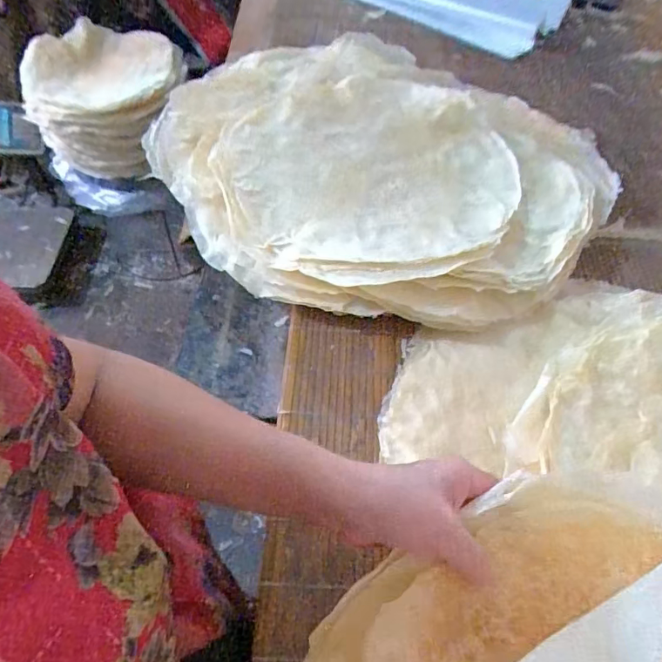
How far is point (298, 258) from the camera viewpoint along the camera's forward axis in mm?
510

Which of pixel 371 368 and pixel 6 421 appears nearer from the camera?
pixel 6 421

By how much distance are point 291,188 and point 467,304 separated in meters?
0.246

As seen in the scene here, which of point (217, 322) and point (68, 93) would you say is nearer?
point (217, 322)

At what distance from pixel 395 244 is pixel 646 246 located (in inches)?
12.90

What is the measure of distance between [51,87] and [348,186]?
0.972 meters

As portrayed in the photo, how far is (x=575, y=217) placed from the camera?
571mm

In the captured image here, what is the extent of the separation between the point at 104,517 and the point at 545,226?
0.534m

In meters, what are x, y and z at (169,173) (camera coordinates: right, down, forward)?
(-0.202, -0.197, 0.611)

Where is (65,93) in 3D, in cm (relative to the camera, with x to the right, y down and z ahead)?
(-61.7, -55.3, 113.5)

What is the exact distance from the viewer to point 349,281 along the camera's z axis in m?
0.496

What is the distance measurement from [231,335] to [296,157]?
243 millimetres

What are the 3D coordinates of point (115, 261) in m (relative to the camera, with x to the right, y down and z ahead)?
(-0.701, -0.225, 1.585)

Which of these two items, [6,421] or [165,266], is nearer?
[6,421]

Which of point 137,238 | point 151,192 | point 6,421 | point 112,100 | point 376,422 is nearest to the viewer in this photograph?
point 6,421

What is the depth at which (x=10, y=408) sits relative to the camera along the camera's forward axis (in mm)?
196

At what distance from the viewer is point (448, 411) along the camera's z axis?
0.474 metres

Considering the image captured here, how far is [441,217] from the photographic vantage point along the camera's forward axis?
564 millimetres

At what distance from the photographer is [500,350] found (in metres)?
0.512

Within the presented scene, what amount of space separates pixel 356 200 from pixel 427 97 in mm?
216

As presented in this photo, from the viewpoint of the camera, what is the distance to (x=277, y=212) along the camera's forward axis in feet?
1.818

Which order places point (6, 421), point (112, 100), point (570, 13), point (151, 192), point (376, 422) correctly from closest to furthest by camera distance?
point (6, 421), point (376, 422), point (570, 13), point (112, 100), point (151, 192)

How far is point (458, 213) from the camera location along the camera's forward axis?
1.869 feet
